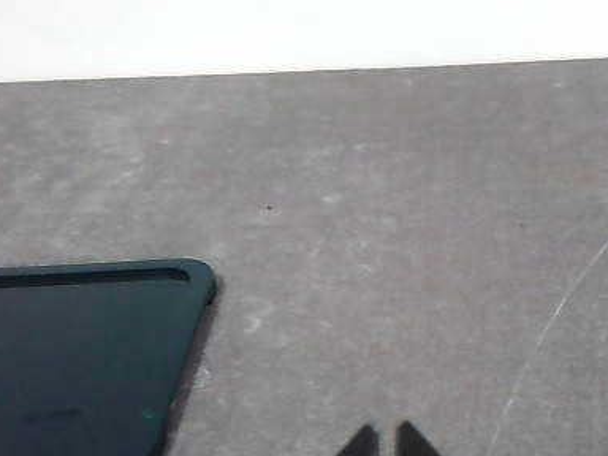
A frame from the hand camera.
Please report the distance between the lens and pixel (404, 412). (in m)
roughly 0.29 m
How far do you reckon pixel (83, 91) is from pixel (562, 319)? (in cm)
roughly 54 cm
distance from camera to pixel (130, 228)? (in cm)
roughly 46 cm
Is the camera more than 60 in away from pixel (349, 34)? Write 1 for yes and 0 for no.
0
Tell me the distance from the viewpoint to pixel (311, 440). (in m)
roughly 0.28 m
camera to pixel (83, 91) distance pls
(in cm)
roughly 72 cm
